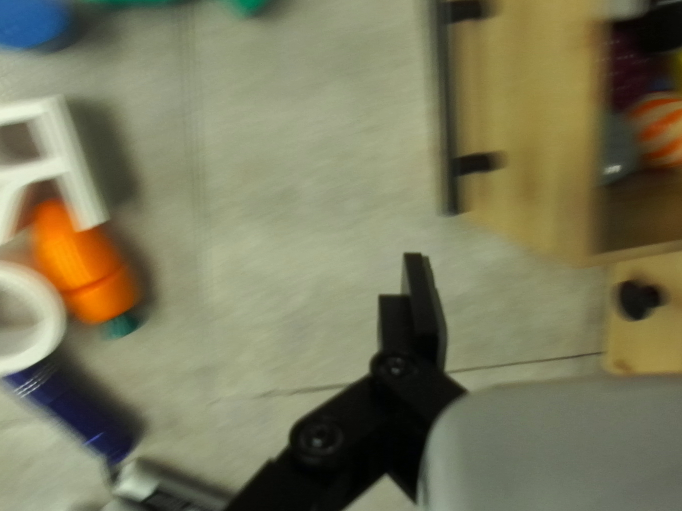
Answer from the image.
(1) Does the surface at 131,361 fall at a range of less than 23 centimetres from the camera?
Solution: Nope.
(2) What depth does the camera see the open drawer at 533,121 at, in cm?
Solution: 24.3 centimetres.
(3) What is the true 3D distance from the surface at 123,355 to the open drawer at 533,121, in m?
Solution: 0.274 metres.
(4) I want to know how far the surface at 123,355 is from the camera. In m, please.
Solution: 0.331 metres.
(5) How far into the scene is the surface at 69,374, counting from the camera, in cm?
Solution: 32.4 centimetres.
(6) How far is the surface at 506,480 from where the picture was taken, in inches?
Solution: 2.7 inches.
